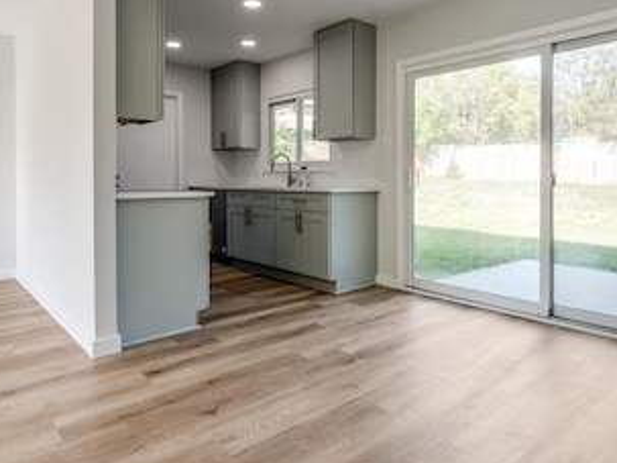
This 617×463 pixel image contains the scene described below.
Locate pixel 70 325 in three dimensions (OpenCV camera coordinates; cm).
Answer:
(-159, 59, 317)

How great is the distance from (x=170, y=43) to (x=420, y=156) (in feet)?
9.51

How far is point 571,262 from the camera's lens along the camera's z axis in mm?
3394

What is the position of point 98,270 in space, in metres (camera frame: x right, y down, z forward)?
(-1.22, 0.20, 2.72)

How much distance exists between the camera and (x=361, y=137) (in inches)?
174

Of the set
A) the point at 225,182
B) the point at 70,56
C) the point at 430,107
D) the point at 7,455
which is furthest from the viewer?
the point at 225,182

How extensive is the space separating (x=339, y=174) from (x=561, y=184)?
217cm

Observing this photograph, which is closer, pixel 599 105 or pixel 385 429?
pixel 385 429

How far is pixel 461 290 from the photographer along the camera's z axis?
4.03 metres

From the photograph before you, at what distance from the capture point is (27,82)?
4102mm

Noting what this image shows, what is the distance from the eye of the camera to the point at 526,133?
3.48m

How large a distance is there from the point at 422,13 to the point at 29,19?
3537 mm

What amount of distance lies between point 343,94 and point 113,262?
2575mm

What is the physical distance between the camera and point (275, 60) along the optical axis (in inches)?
219

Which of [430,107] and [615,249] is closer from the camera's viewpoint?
[615,249]

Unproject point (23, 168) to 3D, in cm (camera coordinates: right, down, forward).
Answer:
(-279, -65, 442)

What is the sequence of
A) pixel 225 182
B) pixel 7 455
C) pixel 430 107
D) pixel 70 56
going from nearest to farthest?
pixel 7 455
pixel 70 56
pixel 430 107
pixel 225 182

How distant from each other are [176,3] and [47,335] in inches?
107

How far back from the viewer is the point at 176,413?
7.12 ft

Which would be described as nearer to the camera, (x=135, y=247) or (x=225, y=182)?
(x=135, y=247)

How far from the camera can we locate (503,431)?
207 cm

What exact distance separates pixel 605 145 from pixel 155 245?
9.93ft

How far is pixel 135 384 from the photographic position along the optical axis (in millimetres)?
2448
